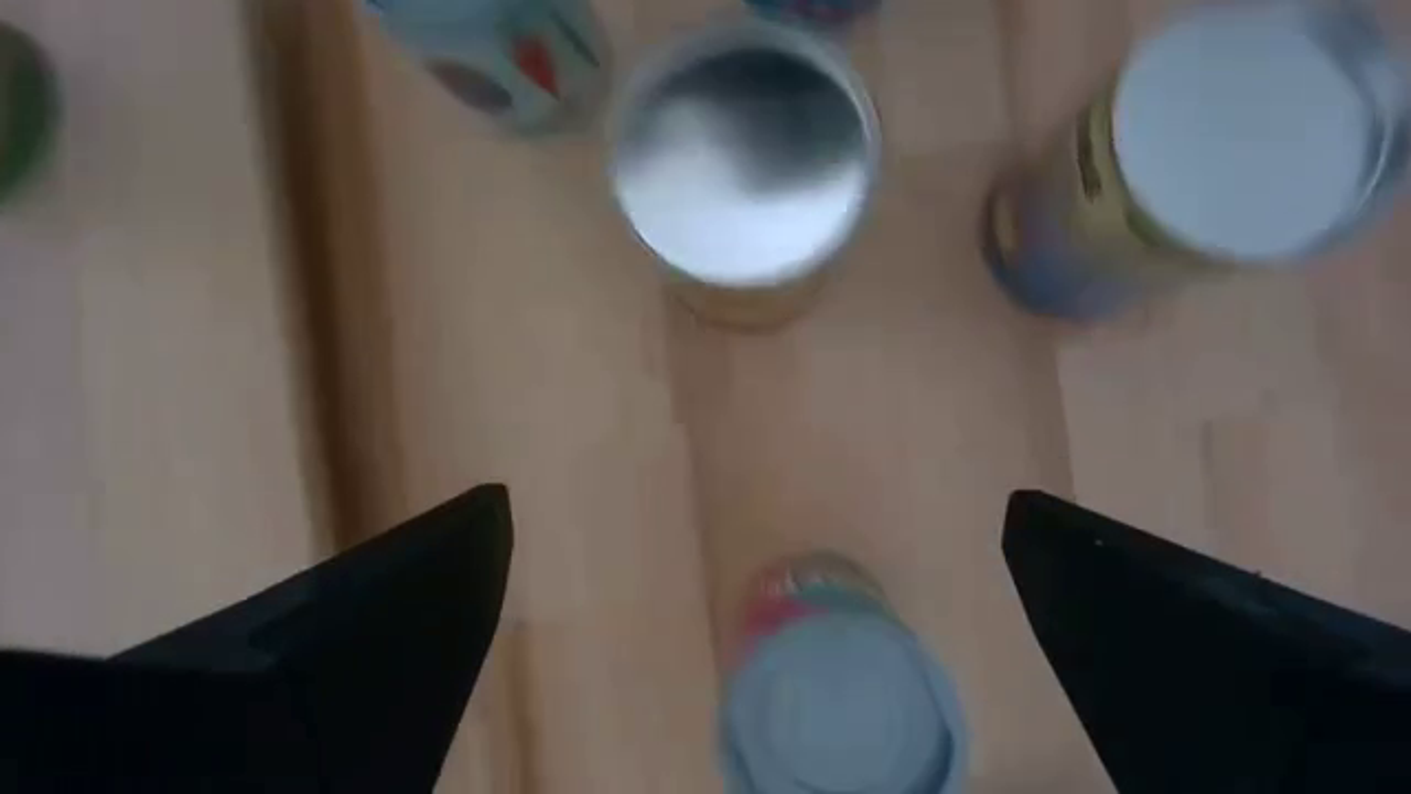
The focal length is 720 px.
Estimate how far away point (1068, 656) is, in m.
0.093
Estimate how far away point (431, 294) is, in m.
0.281
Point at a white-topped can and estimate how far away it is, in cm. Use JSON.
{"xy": [1226, 164], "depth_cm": 17.1}
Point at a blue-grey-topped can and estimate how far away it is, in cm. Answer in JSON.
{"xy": [841, 713], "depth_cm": 19.4}
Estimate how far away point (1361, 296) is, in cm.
26.1
